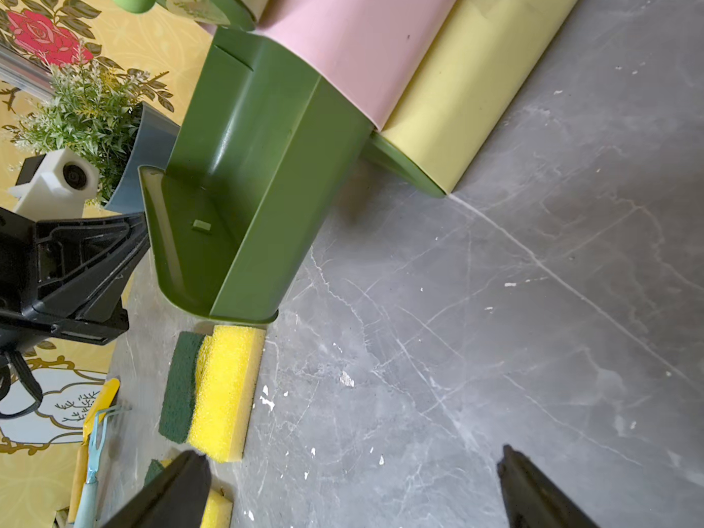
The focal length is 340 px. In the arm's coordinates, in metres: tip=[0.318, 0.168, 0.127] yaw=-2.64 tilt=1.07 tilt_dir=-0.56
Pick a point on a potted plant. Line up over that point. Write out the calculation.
Potted plant: pixel (94, 118)
Spot straight below the gripper: (501, 454)
Error right in the image ~ -0.321 m
Error up in the image ~ 0.303 m
Image right, in the arm's axes = (cos(yaw), sin(yaw)) = (cos(-2.64), sin(-2.64)) = (-0.877, -0.481)
Image up, in the arm's axes = (-sin(yaw), cos(yaw)) = (0.481, -0.877)
Move = error right * image right + error up * image up = -0.321 * (-0.877, -0.481) + 0.303 * (0.481, -0.877) = (0.427, -0.111) m
Target = tip + move = (0.318, 0.168) + (0.427, -0.111) = (0.745, 0.057) m
Distance to move = sqrt(0.427**2 + (-0.111)**2) = 0.441 m
Lined up before moving (within 0.02 m)? 0.441 >= 0.02, so no
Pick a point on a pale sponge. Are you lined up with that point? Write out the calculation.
Pale sponge: pixel (226, 378)
Spot straight below the gripper: (501, 454)
Error right in the image ~ -0.247 m
Error up in the image ~ 0.055 m
Image right, in the arm's axes = (cos(yaw), sin(yaw)) = (cos(-2.64), sin(-2.64)) = (-0.877, -0.481)
Image up, in the arm's axes = (-sin(yaw), cos(yaw)) = (0.481, -0.877)
Move = error right * image right + error up * image up = -0.247 * (-0.877, -0.481) + 0.055 * (0.481, -0.877) = (0.243, 0.071) m
Target = tip + move = (0.318, 0.168) + (0.243, 0.071) = (0.561, 0.239) m
Distance to move = sqrt(0.243**2 + 0.071**2) = 0.253 m
Lined up (within 0.02 m)? 0.253 >= 0.02, so no
